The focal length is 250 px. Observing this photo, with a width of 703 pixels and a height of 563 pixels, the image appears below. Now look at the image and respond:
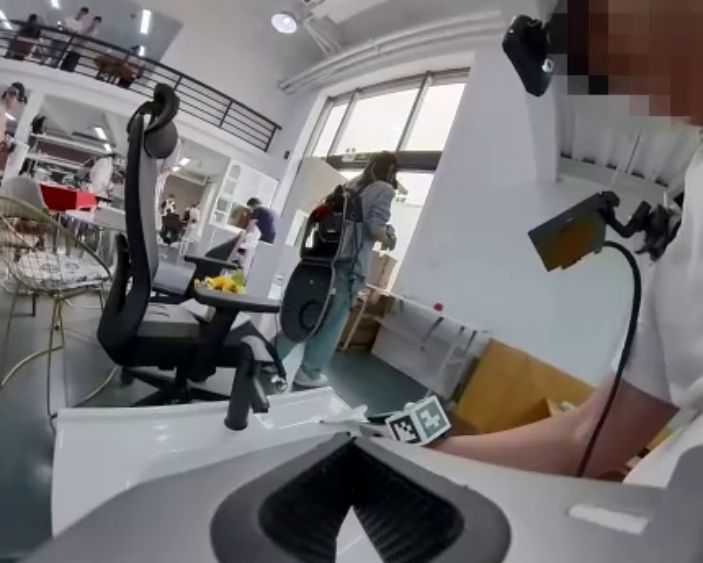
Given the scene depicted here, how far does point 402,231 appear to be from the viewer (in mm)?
3449

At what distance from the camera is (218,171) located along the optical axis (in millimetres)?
5134

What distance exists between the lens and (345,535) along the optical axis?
0.788ft

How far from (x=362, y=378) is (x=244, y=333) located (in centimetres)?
139.8

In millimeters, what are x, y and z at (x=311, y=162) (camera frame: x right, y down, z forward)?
(-472, -1436, 2869)

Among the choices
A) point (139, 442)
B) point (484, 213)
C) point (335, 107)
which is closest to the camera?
point (139, 442)

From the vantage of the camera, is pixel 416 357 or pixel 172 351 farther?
pixel 416 357

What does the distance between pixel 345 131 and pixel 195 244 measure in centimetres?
364.4

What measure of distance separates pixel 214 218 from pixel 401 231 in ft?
9.952

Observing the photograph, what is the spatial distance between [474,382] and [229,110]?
22.632 feet

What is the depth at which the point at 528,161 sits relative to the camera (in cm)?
223.7

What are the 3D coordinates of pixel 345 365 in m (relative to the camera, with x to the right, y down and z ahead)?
(-0.053, 0.774, 2.175)

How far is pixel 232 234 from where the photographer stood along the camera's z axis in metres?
3.983

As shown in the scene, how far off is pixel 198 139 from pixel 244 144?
1038 mm

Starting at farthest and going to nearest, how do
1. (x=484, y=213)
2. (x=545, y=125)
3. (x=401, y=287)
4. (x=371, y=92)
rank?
(x=371, y=92), (x=401, y=287), (x=484, y=213), (x=545, y=125)

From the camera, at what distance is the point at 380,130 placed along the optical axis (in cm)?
412.3

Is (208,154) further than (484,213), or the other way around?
(208,154)

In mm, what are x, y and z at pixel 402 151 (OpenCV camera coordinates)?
(786, -2025, 3647)

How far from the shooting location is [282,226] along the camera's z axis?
9.717ft

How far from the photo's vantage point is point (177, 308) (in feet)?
2.548

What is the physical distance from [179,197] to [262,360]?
6235mm

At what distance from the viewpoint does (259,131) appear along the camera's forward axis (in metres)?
5.514
